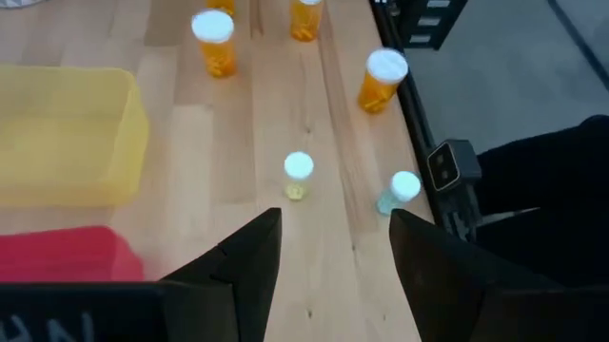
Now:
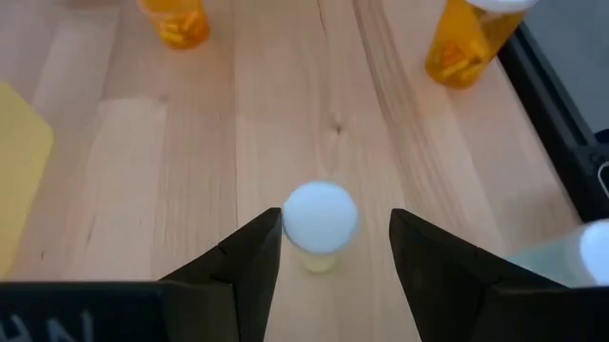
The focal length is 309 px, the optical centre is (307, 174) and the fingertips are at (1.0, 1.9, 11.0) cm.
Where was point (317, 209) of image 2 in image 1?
[298, 162]
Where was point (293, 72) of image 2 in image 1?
[285, 98]
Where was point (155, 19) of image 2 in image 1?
[204, 59]
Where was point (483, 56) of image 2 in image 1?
[386, 98]
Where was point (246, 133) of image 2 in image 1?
[259, 131]
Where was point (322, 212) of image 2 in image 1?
[299, 163]
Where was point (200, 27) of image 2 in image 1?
[230, 67]
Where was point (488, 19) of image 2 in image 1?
[384, 83]
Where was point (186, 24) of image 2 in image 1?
[223, 64]
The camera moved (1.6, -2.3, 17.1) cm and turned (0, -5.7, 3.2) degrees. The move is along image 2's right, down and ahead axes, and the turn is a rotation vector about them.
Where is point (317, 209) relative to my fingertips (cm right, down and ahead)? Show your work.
Same point in image 1: (298, 162)
Lens distortion: small
Without the rotation = (298, 162) rotated by (0, 5.7, -3.2) degrees = (328, 162)
Disparity in y = 162 - 209 = -47 px
Pixels from centre = 162 - 174 = -12 px
Depth = (focal length * move down - pixels from centre * move ahead) / disparity = (309 * (-2.3) - (-12) * 17.1) / (-47) = (-710.7 - (-205.2)) / (-47) = -505.5 / (-47) = 10.8 cm
Right of the camera = (x - centre x) * depth / focal length = (317 - 307) * 10.8 / 309 = 0.3 cm
Down from the camera = (y - centre y) * depth / focal length = (209 - 174) * 10.8 / 309 = 1.2 cm
From the fingertips = (right, down, depth) - fingertips = (0.3, 1.2, 10.8) - (1.0, 1.9, 11.0) = (-0.7, -0.7, -0.2) cm
If I closed now, would that point be between the fingertips? yes
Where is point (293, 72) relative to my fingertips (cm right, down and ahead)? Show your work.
Same point in image 1: (285, 98)
Lens distortion: small
Without the rotation = (285, 98) rotated by (0, 5.7, -3.2) degrees = (312, 99)
Disparity in y = 99 - 72 = 27 px
Pixels from centre = 99 - 174 = -75 px
Depth = (focal length * move down - pixels from centre * move ahead) / disparity = (309 * (-2.3) - (-75) * 17.1) / 27 = (-710.7 - (-1282.5)) / 27 = 571.8 / 27 = 21.2 cm
Right of the camera = (x - centre x) * depth / focal length = (293 - 307) * 21.2 / 309 = -1.0 cm
Down from the camera = (y - centre y) * depth / focal length = (72 - 174) * 21.2 / 309 = -7.0 cm
From the fingertips = (right, down, depth) - fingertips = (-1.0, -7.0, 21.2) - (1.0, 1.9, 11.0) = (-2.0, -8.9, 10.2) cm
If I closed now, would that point be between the fingertips? no
